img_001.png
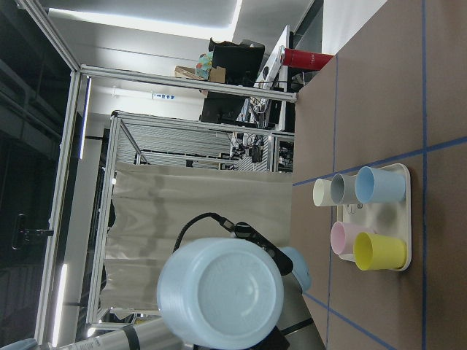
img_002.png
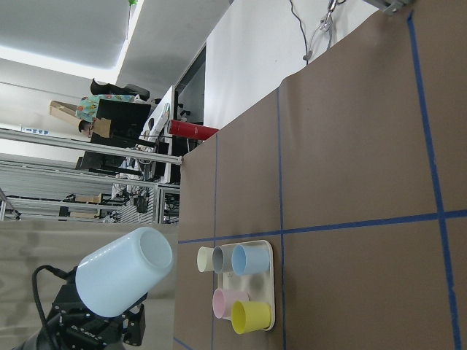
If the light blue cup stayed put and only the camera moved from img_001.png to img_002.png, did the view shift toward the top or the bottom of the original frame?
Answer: The top.
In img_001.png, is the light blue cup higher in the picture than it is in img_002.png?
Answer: Yes.
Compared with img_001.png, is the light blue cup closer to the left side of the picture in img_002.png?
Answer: Yes.
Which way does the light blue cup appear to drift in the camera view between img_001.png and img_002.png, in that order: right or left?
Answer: Left.
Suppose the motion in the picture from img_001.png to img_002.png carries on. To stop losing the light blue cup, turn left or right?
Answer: Left.
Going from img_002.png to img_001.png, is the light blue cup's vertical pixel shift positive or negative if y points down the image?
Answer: Negative.
